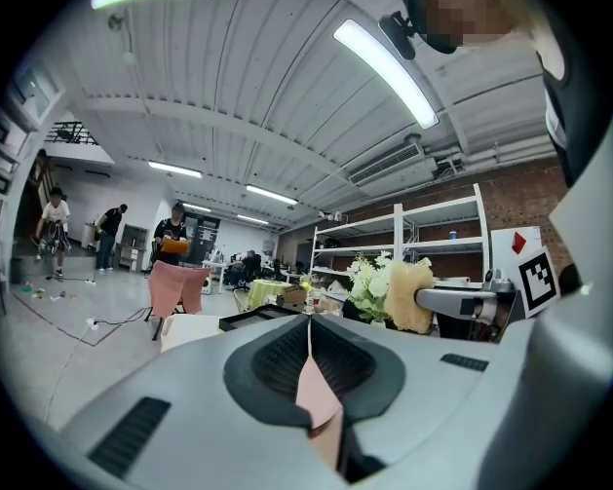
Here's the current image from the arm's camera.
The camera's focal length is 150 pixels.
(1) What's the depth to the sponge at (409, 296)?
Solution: I'd estimate 173 mm.
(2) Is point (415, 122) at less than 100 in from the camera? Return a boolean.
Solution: true
